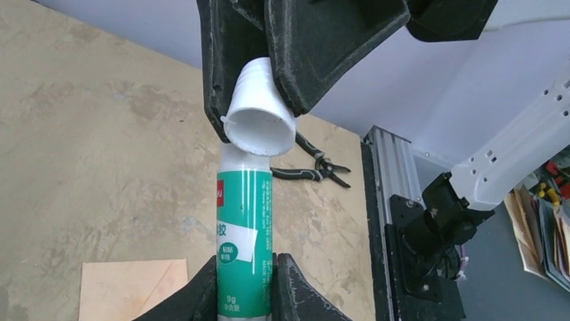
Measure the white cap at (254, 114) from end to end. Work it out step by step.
True span ≈ 2.4 cm
Edges: (238, 77), (273, 155)
Apparent span = √((273 - 238)² + (155 - 77)²) = 85 px
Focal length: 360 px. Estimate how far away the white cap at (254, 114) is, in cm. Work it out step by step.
Distance = focal length × true span / apparent span = 360 × 2.4 / 85 = 10.2 cm
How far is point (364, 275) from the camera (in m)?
0.536
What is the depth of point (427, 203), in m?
0.543
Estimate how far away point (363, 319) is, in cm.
48.7
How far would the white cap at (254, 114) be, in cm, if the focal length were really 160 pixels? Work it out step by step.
Distance = focal length × true span / apparent span = 160 × 2.4 / 85 = 4.5 cm
